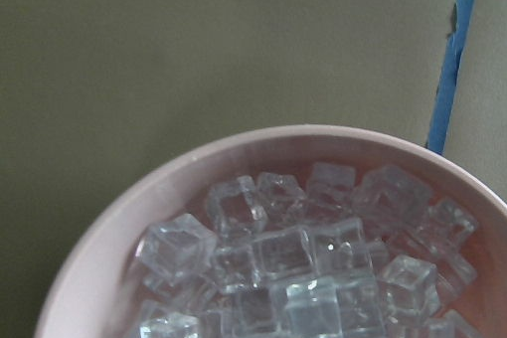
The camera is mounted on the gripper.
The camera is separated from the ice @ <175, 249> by 7.7 inches.
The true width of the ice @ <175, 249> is 1.2 inches.
